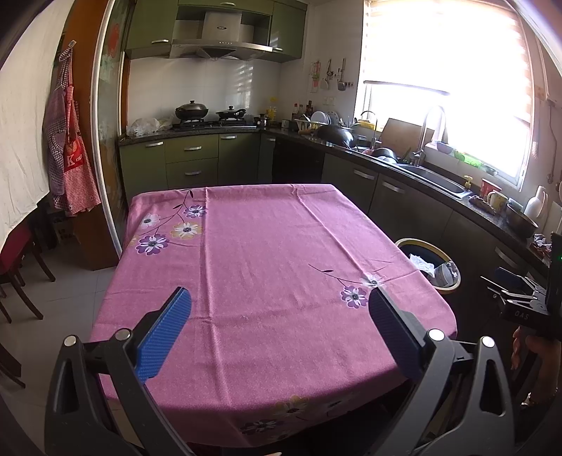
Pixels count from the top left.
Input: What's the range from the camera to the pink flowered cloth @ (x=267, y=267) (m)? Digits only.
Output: 0.37
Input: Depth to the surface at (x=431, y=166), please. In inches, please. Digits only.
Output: 43
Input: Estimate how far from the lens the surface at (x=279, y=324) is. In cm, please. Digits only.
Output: 27
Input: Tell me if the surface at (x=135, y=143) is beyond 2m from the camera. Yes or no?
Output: No
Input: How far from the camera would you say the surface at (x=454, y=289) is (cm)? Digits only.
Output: 39
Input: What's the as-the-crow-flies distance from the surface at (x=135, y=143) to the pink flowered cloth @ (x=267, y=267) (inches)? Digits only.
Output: 65
